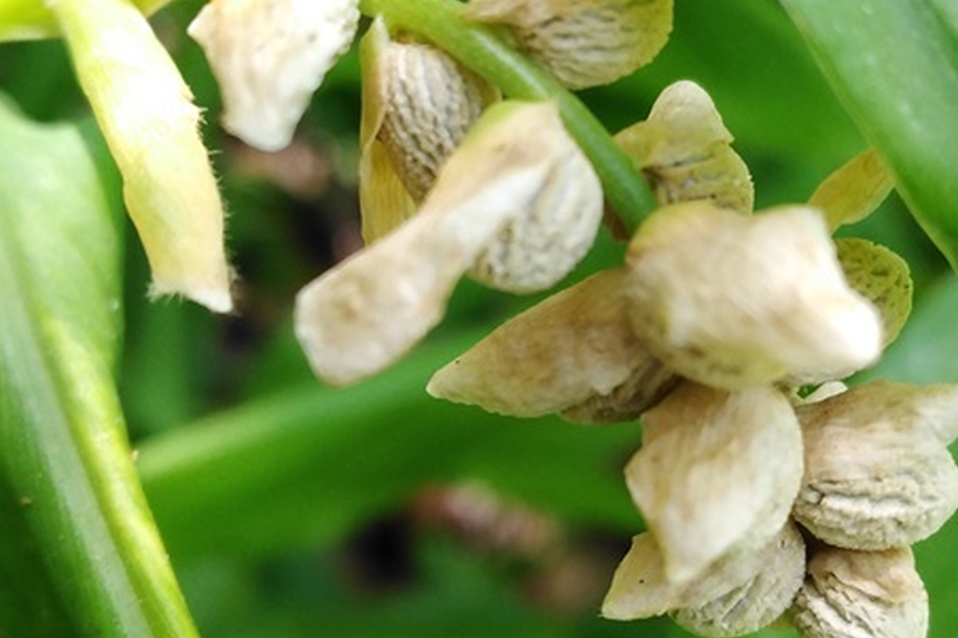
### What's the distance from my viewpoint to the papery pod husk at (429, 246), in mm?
I'd say 107 mm.

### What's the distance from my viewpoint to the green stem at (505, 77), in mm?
I'd say 118 mm.

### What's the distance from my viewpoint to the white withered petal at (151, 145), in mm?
I'd say 126 mm.

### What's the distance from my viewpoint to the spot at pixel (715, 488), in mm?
I'd say 111 mm.

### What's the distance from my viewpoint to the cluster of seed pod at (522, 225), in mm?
I'd say 110 mm.

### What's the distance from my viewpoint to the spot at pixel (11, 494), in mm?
I'd say 136 mm.

